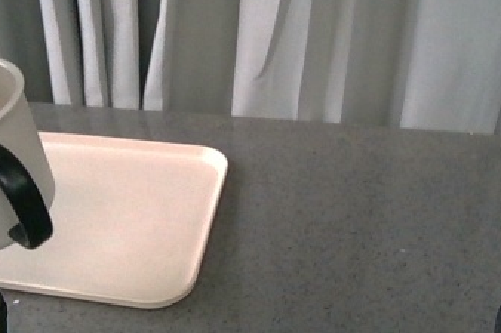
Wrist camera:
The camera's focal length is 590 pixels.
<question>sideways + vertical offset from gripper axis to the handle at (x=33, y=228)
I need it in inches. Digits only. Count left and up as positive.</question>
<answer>(4, -5)</answer>
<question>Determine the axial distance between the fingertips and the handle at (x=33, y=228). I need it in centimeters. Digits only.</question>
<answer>22</answer>
